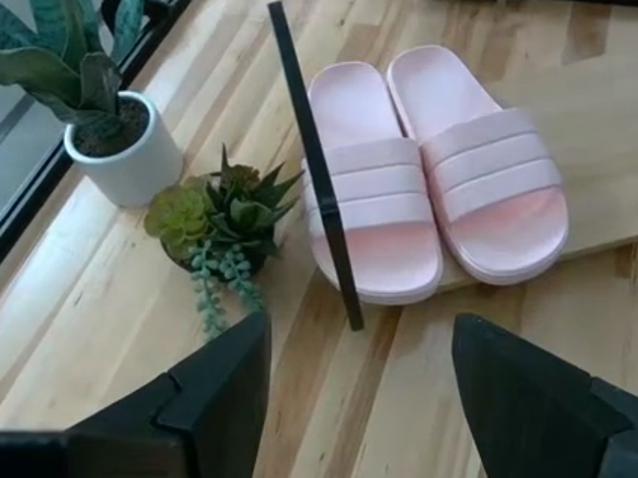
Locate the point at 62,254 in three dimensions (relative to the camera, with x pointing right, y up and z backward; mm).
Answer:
(-267, -16, -511)

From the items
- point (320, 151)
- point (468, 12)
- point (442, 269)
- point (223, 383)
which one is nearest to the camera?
point (223, 383)

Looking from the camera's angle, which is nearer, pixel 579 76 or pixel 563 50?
pixel 579 76

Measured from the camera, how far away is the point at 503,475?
0.274 feet

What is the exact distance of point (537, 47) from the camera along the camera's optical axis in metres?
0.576

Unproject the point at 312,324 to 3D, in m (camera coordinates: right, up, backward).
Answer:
(-0.005, -0.077, -0.434)

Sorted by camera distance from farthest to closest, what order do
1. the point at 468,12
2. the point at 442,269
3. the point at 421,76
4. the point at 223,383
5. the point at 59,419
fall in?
the point at 468,12
the point at 421,76
the point at 59,419
the point at 442,269
the point at 223,383

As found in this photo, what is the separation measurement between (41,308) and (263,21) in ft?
1.490

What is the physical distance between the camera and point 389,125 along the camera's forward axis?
44.6 centimetres

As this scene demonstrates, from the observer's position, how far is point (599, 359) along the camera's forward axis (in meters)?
0.384

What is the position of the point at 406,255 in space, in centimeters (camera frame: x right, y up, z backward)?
(6.6, -1.3, -36.7)

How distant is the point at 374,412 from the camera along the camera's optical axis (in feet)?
1.271

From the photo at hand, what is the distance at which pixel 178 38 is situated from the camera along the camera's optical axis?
0.675 metres

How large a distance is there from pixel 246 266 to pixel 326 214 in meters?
0.150

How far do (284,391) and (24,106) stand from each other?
7.604 feet

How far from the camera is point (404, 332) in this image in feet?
1.373

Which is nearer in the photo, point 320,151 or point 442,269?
point 320,151

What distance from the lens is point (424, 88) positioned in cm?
46.6

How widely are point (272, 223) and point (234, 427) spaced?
34.7cm

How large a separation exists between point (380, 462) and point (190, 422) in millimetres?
347

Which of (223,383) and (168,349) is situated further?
(168,349)

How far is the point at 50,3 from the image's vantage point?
388 mm

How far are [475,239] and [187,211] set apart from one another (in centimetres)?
23.7
